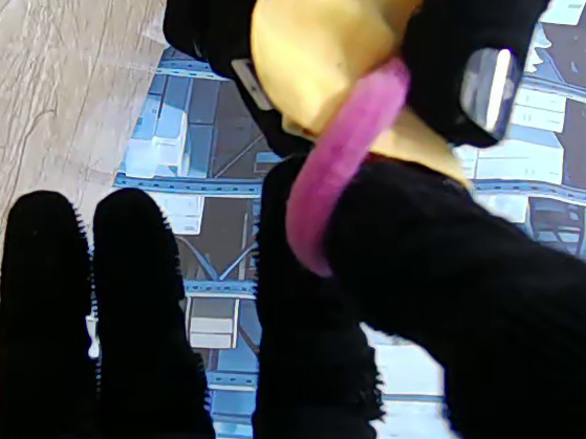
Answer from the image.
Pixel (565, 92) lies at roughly 885 millimetres from the camera.
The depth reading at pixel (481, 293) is 71 millimetres.
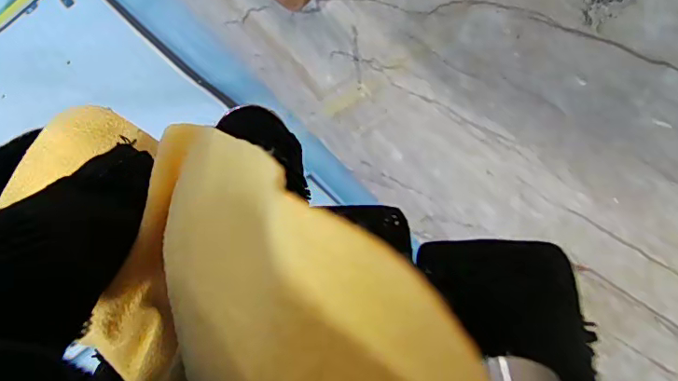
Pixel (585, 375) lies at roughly 75 millimetres from the camera.
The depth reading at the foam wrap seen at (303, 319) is 69 millimetres.
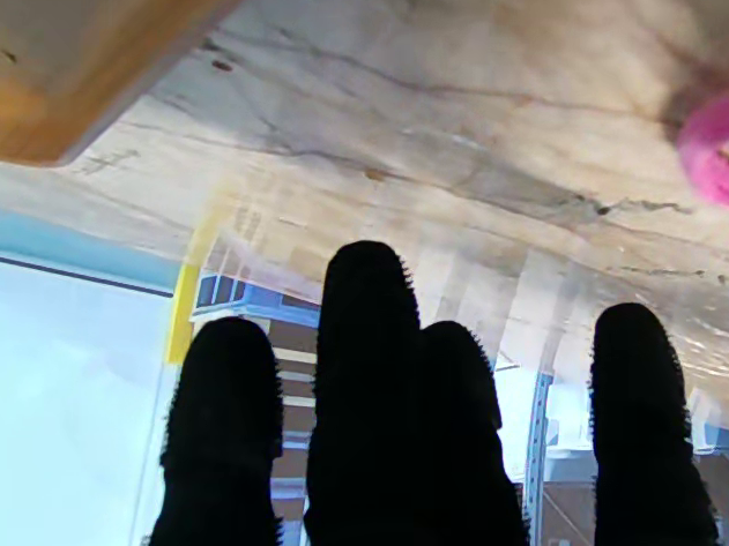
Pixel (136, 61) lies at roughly 117 millimetres from the camera.
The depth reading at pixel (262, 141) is 164 millimetres.
